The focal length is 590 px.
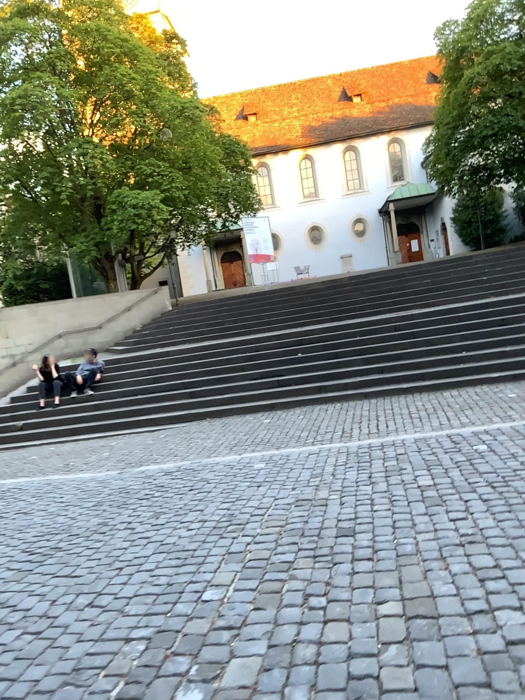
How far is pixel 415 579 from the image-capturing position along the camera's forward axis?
2.96 m

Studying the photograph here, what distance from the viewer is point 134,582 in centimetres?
349

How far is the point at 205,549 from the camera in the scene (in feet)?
12.7

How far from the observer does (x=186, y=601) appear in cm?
312

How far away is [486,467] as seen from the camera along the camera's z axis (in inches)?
187

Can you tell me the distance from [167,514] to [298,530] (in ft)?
4.43

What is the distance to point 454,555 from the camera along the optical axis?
3184 millimetres

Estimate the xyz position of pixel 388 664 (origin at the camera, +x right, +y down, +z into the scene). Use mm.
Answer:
(496, 1257, 2283)

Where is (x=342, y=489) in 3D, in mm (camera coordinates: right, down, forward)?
(657, 1200, 4773)

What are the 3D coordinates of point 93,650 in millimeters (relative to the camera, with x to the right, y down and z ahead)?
(-797, 1460, 2770)

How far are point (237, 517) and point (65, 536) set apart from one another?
142cm

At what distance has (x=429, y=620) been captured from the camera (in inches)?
101

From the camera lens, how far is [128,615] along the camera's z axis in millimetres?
3070

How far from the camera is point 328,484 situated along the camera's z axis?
5.00 m
